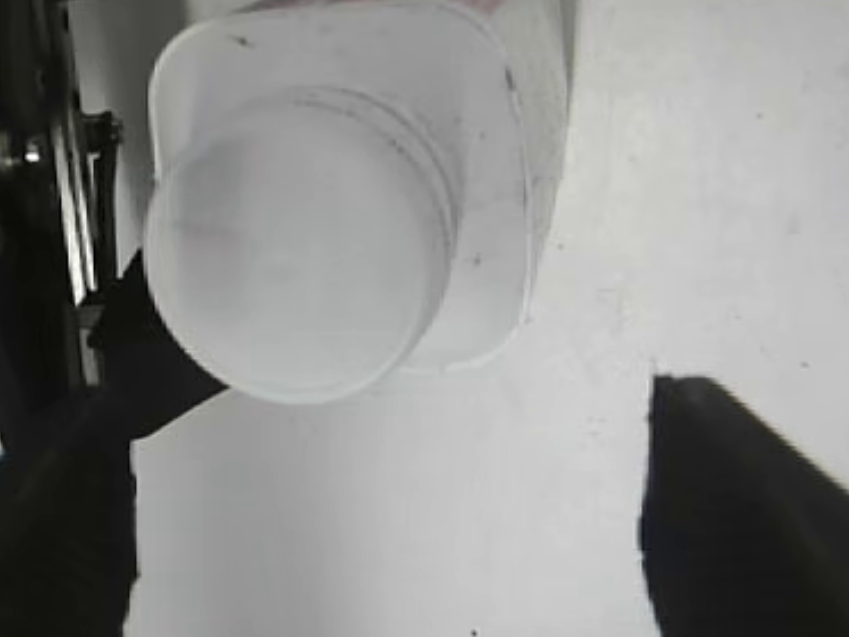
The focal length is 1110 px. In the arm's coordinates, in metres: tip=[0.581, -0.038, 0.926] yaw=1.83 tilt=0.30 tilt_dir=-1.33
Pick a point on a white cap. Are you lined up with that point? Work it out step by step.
White cap: pixel (301, 219)
Where the gripper would land: (465, 309)
Error right in the picture ≈ -0.016 m
Error up in the picture ≈ 0.020 m
Picture right, in the arm's axes = (cos(yaw), sin(yaw)) = (cos(1.83), sin(1.83)) = (-0.256, 0.967)
Picture up, in the arm's axes = (-sin(yaw), cos(yaw)) = (-0.967, -0.256)
Move = error right · picture right + error up · picture up = -0.016 · (-0.256, 0.967) + 0.020 · (-0.967, -0.256) = (-0.015, -0.021) m
Goal = tip + move = (0.581, -0.038) + (-0.015, -0.021) = (0.566, -0.059) m
Length of the move = √((-0.015)² + (-0.021)²) = 0.026 m
Lined up (within 0.02 m)? 0.026 ≥ 0.02, so no
